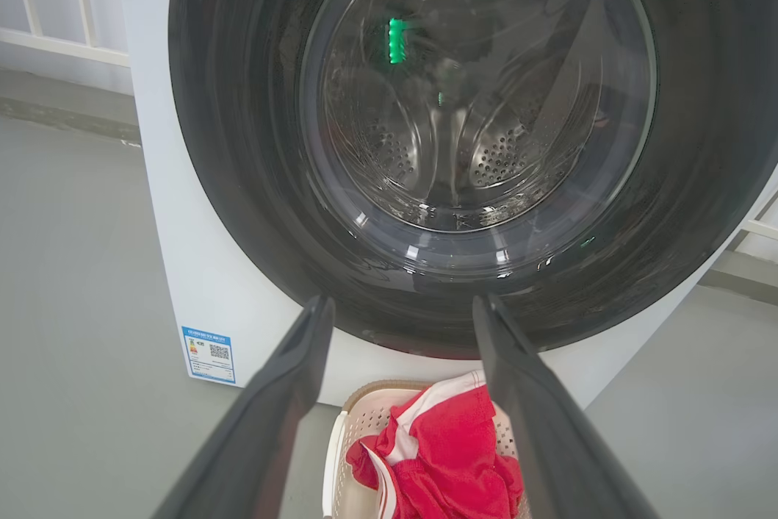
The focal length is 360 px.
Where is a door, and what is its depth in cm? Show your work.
Position in the image: (703, 174)
Edges: (197, 174), (769, 174)
Span in pixels = 769 − 197 = 572 px
True span ≈ 49.4 cm
Distance = focal length × true span ÷ span in pixels = 360 × 49.4 ÷ 572 = 31.1 cm
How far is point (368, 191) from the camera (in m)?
0.40
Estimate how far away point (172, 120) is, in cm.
33.9
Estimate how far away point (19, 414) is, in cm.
47.5
